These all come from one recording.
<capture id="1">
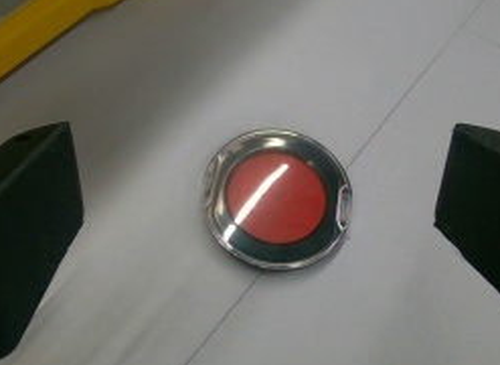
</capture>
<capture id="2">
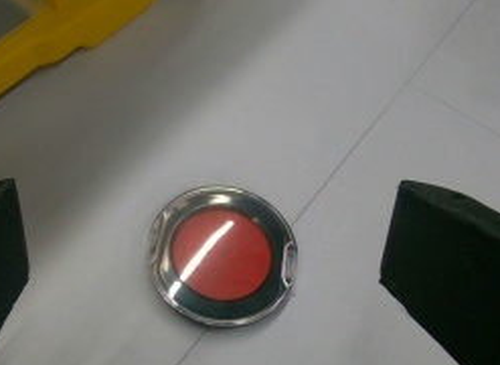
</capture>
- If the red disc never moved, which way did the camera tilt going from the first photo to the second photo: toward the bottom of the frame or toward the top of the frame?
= toward the top of the frame
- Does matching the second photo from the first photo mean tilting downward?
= no
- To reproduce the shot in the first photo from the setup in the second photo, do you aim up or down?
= down
